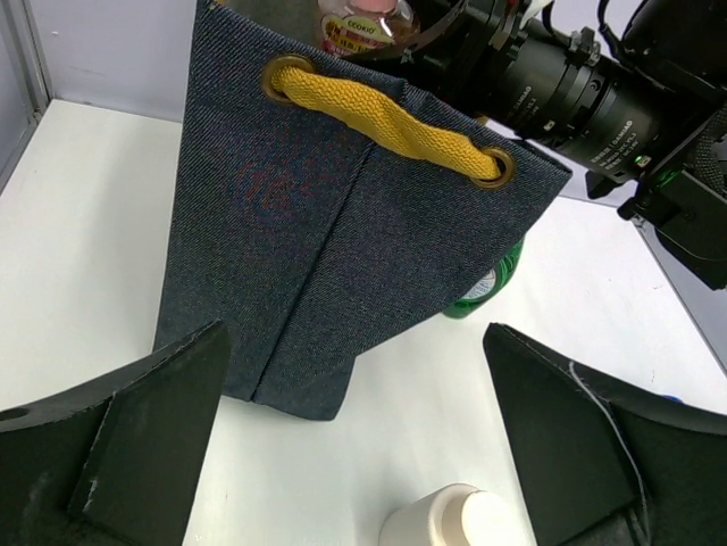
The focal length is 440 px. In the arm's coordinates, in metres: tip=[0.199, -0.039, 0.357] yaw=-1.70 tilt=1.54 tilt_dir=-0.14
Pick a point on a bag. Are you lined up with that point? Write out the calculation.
Bag: pixel (319, 239)
Spot straight below the gripper: (247, 519)
Offset right in the image ≈ -0.004 m
Offset up in the image ≈ 0.108 m
Image right, in the arm's axes = (cos(yaw), sin(yaw)) = (cos(-1.70), sin(-1.70)) = (-0.129, -0.992)
Image up, in the arm's axes = (-sin(yaw), cos(yaw)) = (0.992, -0.129)
Move = offset right · image right + offset up · image up = -0.004 · (-0.129, -0.992) + 0.108 · (0.992, -0.129) = (0.108, -0.010) m
Goal = tip + move = (0.199, -0.039) + (0.108, -0.010) = (0.307, -0.049) m
Distance to move = √(0.108² + (-0.010)²) = 0.108 m
Lined up (within 0.02 m)? 0.108 ≥ 0.02, so no
